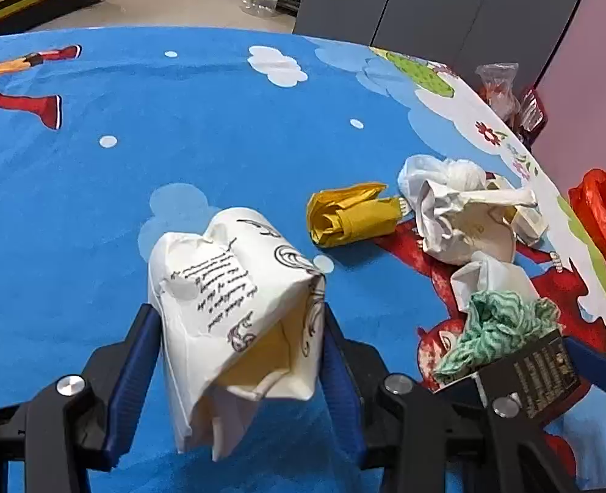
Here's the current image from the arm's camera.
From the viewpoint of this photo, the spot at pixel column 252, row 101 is 0.299 meters away.
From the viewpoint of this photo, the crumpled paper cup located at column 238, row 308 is 0.096 meters away.
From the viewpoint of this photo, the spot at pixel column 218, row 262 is 0.109 meters away.
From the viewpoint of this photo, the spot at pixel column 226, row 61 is 0.332 meters away.
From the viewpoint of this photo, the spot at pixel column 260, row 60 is 0.351 meters away.
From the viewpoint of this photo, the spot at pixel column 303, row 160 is 0.269 meters away.
